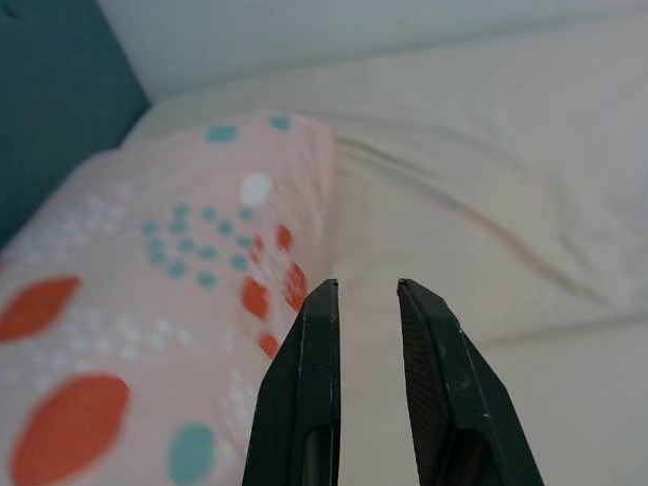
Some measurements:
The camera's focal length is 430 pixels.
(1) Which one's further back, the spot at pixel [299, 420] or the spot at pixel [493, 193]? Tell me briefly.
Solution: The spot at pixel [493, 193], it's more distant.
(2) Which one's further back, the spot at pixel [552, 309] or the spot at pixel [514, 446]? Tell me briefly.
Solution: The spot at pixel [552, 309], it's more distant.
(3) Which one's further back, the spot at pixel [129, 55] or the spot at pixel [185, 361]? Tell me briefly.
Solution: The spot at pixel [129, 55], it's more distant.
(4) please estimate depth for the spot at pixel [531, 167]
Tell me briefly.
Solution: It's about 0.54 m away.
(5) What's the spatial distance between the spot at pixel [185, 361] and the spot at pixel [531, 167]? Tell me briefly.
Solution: Somewhere around 0.48 m.
